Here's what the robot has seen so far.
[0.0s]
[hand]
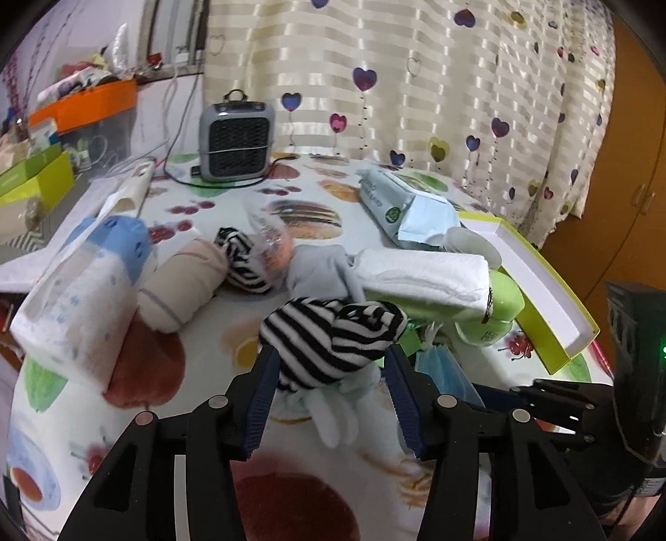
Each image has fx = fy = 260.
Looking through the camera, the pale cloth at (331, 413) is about 12.6 cm away.
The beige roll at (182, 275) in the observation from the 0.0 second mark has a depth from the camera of 16.8 cm.
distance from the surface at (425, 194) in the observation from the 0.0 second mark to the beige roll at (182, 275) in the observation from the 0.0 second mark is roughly 27.7 cm
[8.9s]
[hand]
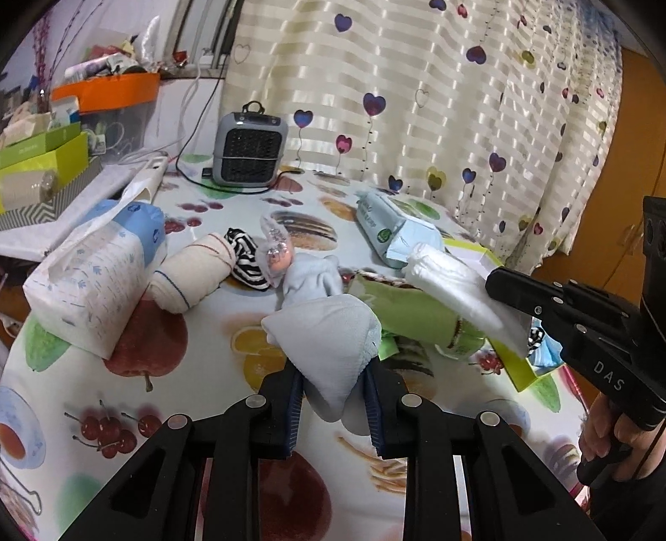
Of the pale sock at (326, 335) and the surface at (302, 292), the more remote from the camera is the surface at (302, 292).
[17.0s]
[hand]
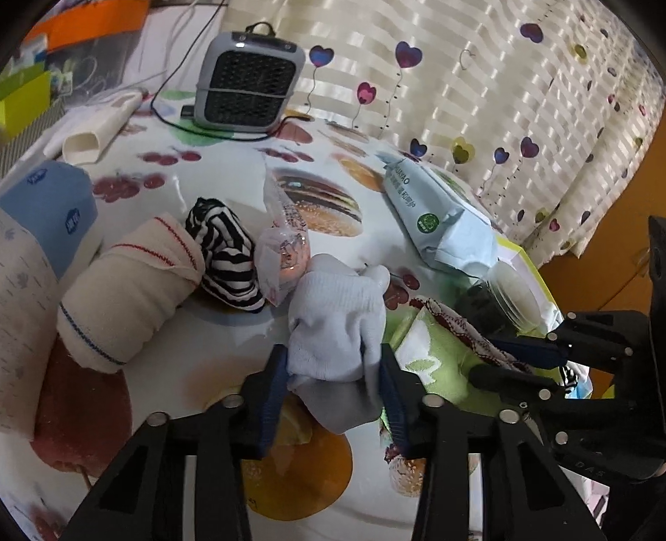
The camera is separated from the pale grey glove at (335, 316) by 11.6 cm.
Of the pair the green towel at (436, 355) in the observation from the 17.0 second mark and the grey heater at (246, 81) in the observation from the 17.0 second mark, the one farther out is the grey heater.
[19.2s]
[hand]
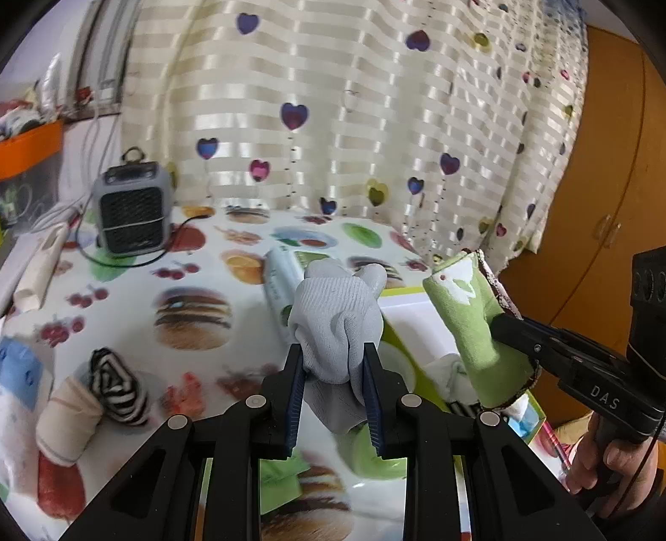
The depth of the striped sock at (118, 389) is 14.6 cm.
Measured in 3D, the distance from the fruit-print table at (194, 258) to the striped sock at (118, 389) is 23.6 cm.
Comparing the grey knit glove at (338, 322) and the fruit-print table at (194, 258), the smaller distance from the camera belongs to the grey knit glove.
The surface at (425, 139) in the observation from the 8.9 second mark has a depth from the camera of 63.7 cm.
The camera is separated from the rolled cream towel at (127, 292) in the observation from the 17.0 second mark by 8.2 cm.
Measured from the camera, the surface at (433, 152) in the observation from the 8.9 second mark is 67.3 cm away.
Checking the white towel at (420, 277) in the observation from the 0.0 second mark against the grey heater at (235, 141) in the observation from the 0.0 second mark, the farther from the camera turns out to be the grey heater.
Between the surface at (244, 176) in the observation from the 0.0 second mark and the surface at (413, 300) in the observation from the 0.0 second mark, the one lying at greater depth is the surface at (244, 176) in the observation from the 0.0 second mark.
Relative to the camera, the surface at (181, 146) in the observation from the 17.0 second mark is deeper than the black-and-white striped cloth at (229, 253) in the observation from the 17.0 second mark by 9.0 cm.
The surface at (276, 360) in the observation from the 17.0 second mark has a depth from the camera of 10.1 cm.
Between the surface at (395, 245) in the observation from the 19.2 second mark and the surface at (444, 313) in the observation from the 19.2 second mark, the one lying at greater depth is the surface at (395, 245) in the observation from the 19.2 second mark.
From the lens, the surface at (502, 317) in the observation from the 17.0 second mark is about 17.7 cm away.
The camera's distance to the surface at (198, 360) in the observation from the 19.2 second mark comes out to 22.5 cm.
